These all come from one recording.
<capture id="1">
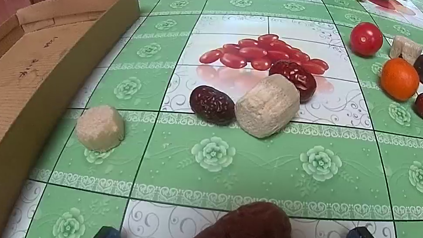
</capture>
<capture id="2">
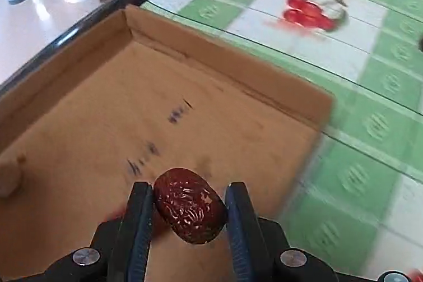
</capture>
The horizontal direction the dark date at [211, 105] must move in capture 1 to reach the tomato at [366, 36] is right.
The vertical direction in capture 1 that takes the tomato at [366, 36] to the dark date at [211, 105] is down.
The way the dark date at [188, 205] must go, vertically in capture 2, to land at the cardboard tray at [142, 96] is up.
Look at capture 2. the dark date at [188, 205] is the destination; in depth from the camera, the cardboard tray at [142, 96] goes closer
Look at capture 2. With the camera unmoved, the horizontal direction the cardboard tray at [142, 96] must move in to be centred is right.
